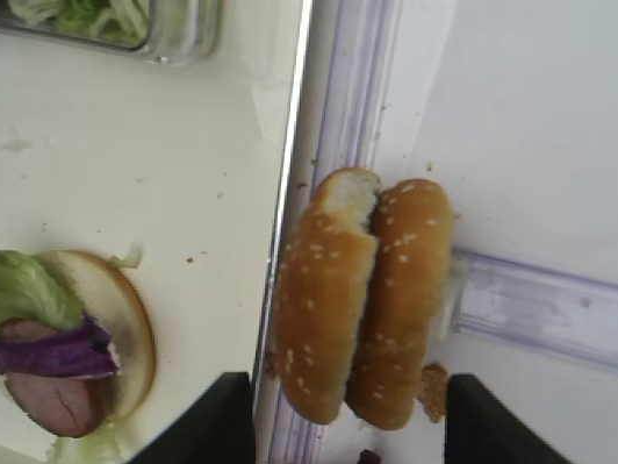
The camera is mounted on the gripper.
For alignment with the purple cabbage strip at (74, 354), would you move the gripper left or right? left
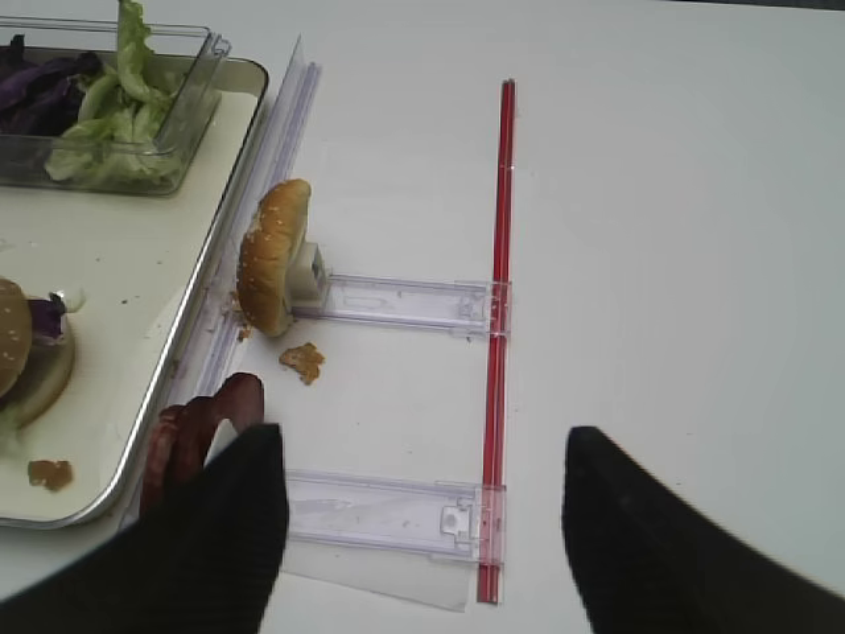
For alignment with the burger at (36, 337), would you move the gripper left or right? left
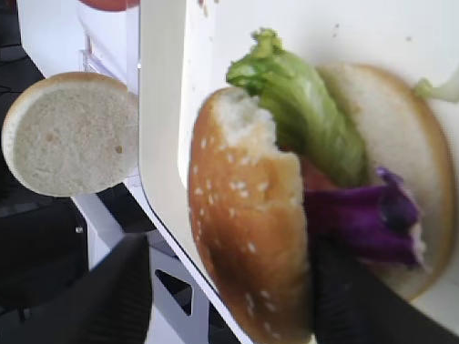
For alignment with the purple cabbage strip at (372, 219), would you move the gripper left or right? right
